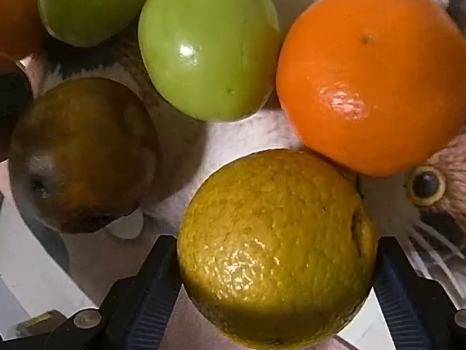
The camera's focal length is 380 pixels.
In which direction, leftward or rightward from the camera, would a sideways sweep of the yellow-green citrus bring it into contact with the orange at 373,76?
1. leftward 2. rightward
2
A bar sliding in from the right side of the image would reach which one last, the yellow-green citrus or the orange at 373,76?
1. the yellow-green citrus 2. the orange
1
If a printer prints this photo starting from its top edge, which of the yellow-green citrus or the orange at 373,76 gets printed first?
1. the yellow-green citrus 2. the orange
2
